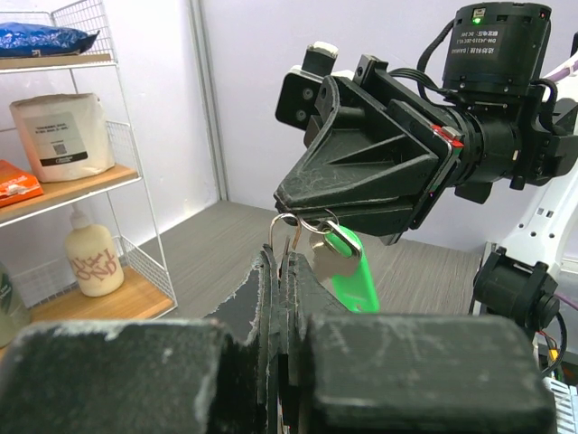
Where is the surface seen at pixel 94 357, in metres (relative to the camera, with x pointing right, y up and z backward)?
(-0.018, -0.013, -0.032)

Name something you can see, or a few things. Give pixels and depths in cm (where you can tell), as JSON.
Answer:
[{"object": "keyring", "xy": [303, 223]}, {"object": "green key", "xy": [347, 270], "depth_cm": 14.9}]

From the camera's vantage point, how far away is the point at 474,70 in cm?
22.7

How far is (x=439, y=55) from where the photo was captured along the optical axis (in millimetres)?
660

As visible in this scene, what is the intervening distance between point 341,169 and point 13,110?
0.517 m

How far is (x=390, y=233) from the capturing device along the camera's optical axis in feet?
0.630

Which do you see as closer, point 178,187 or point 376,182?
point 376,182

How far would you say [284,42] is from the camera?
0.791 m

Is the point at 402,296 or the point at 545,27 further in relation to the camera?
the point at 402,296

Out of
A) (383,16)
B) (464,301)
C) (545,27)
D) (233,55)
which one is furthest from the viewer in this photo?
(233,55)

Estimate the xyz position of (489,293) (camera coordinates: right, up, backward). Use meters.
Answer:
(0.247, -0.092, -0.436)

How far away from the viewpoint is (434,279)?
654 millimetres

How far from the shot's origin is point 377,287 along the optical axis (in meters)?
0.643

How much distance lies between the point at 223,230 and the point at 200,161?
0.762ft

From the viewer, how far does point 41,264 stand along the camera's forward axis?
0.656 metres

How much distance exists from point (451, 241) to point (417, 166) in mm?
676

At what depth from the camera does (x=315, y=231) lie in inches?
5.82

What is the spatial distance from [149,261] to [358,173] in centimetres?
57.1
